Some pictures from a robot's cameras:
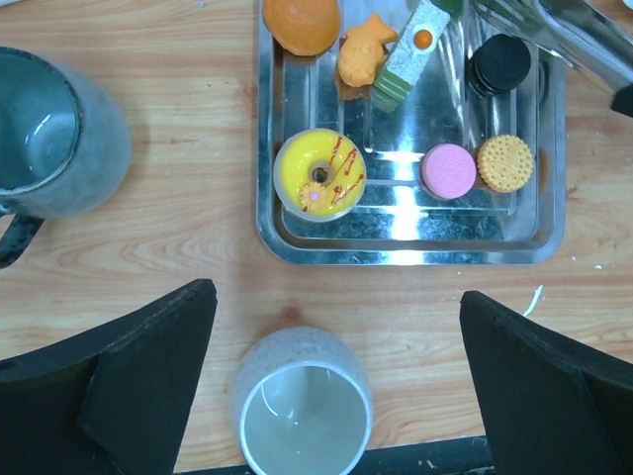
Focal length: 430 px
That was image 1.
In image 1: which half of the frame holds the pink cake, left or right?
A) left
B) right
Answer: B)
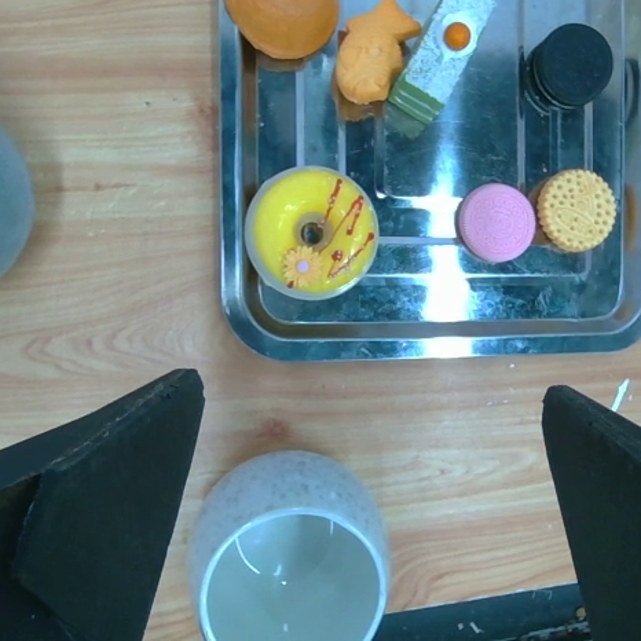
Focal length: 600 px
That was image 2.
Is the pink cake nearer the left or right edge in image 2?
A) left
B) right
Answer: B)
